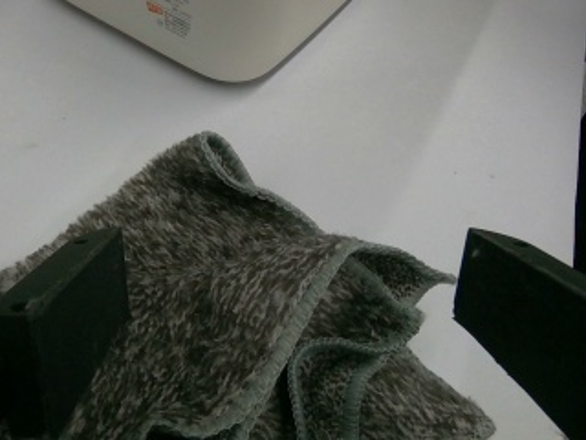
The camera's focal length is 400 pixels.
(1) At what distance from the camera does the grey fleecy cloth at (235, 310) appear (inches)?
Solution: 4.6
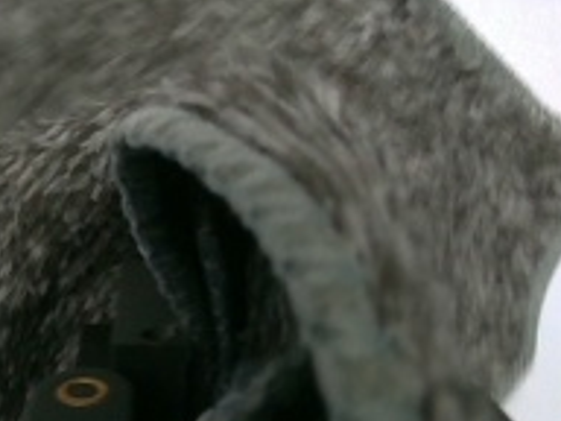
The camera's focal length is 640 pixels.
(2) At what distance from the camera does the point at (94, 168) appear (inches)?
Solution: 4.4
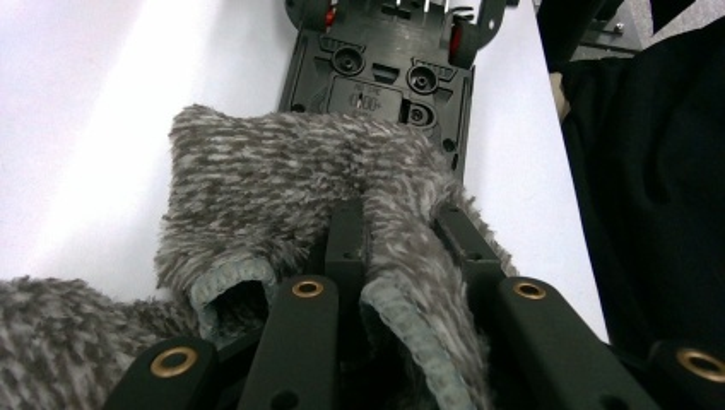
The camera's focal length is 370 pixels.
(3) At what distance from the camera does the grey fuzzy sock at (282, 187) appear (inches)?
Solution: 3.7
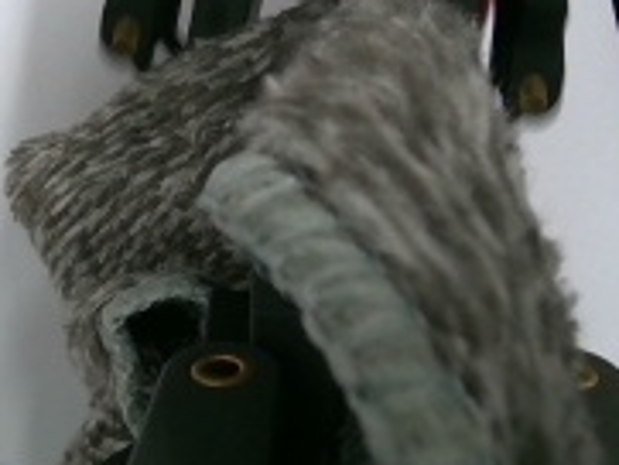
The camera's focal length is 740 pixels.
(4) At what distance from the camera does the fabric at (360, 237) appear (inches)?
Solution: 2.7
